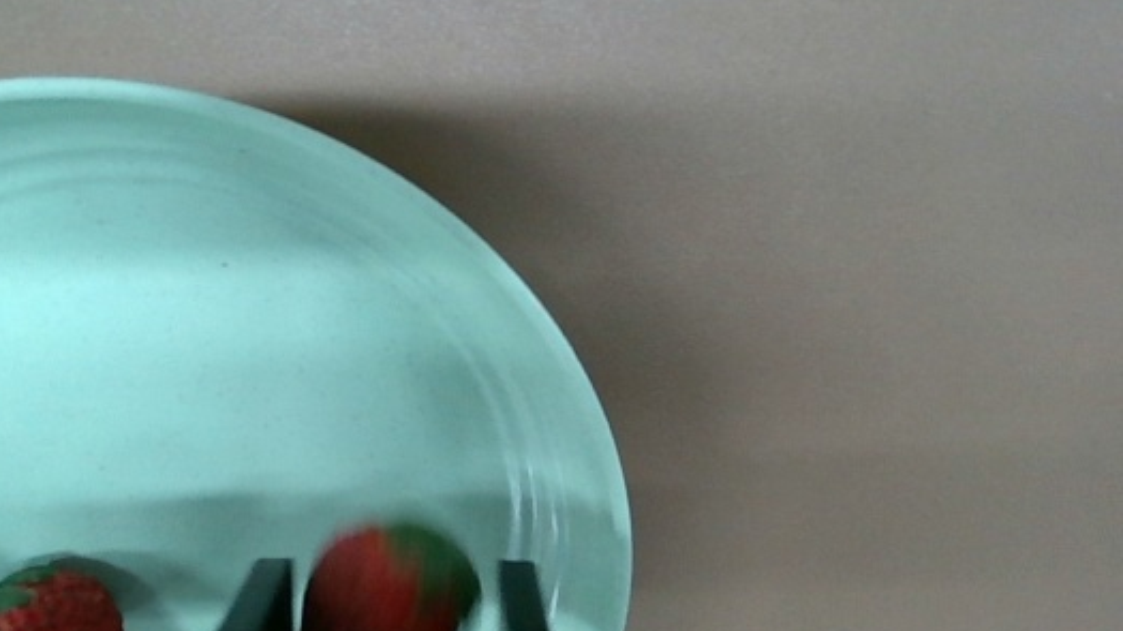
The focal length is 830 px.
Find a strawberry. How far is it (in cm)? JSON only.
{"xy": [392, 589], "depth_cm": 15.0}
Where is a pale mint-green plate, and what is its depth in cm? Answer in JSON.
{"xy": [142, 328], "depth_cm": 17.0}
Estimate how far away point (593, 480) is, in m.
0.16
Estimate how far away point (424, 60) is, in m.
0.16
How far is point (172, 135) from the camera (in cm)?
15.0
